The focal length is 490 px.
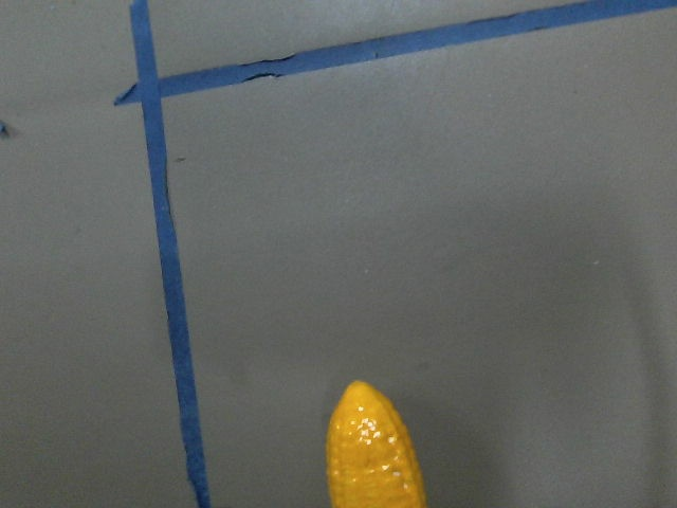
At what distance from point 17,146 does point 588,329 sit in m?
0.297

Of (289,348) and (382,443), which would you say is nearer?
(382,443)

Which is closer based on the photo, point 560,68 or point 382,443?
point 382,443

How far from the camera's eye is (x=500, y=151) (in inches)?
9.14

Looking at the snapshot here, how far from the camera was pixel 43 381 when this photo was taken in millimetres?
247

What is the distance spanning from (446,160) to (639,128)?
90mm

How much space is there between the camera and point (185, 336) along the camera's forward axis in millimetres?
242

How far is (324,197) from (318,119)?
0.038 meters

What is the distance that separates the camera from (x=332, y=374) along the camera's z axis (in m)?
0.236

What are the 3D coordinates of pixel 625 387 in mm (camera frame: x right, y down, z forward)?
(132, 63, 226)

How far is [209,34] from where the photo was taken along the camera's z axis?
0.244 meters

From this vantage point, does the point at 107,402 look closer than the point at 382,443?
No

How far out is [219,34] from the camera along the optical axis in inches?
9.61

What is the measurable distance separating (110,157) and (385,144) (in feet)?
0.454

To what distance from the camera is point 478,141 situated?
23.3cm

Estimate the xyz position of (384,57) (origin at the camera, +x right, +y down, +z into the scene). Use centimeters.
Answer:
(2.2, -9.4, 23.7)

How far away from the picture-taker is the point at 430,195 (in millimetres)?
234

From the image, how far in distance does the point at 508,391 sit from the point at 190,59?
22.4 cm

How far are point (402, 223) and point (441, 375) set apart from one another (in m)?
0.074

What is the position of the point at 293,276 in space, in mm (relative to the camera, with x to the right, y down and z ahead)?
(-23, 12, 239)

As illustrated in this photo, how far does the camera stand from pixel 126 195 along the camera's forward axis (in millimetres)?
246
